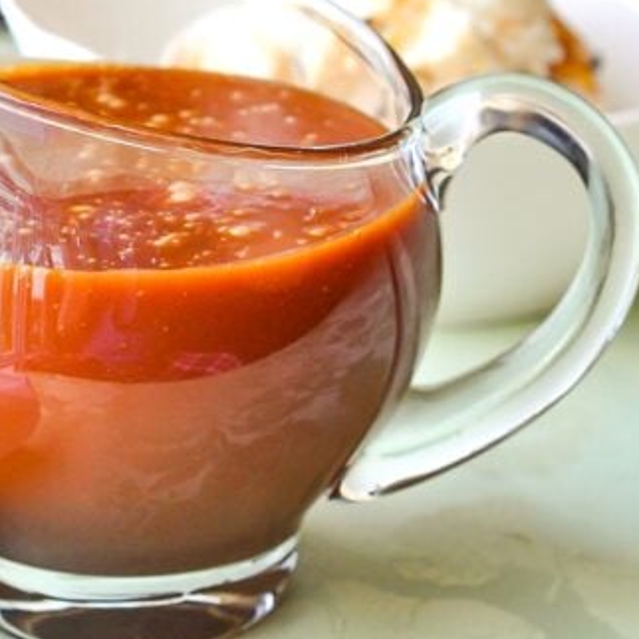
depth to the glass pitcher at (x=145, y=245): 41.5 centimeters.
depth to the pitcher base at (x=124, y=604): 44.1 centimeters.
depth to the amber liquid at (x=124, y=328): 41.1 centimeters.
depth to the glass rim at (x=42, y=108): 40.9 centimeters.
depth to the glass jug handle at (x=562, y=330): 45.5 centimeters.
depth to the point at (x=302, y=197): 42.6 centimeters.
